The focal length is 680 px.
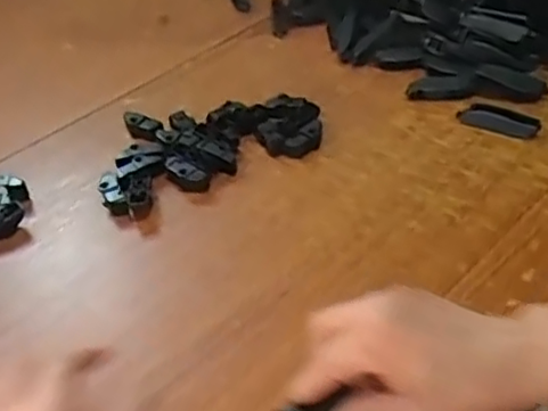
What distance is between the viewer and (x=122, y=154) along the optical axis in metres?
0.638

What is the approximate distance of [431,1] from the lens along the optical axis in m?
0.749

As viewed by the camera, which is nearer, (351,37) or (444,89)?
(444,89)

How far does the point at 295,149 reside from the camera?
638mm

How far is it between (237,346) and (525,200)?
27.2 cm

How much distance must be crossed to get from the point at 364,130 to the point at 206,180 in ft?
0.544

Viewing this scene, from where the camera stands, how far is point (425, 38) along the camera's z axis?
728mm

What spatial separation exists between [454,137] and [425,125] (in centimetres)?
3.1

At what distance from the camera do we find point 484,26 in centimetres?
70.1

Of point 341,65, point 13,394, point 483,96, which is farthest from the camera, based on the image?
point 341,65

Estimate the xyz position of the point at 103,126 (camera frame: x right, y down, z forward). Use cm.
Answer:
(-17.6, -8.1, 69.7)

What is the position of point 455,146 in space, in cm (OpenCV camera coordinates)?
(16.8, -5.5, 63.9)

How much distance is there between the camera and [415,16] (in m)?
0.762

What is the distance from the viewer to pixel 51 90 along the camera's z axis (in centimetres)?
77.1

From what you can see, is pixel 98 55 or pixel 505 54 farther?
pixel 98 55

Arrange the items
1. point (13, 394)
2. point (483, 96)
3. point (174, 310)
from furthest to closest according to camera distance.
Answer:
point (483, 96) > point (174, 310) > point (13, 394)

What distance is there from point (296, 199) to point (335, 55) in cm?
23.9

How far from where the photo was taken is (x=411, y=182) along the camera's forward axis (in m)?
0.614

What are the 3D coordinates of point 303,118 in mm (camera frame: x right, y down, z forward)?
(29, -84, 663)

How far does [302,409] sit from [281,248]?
16.3cm

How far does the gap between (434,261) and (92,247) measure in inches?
11.04

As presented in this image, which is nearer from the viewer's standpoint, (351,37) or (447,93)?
(447,93)

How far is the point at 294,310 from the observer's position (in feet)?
1.664
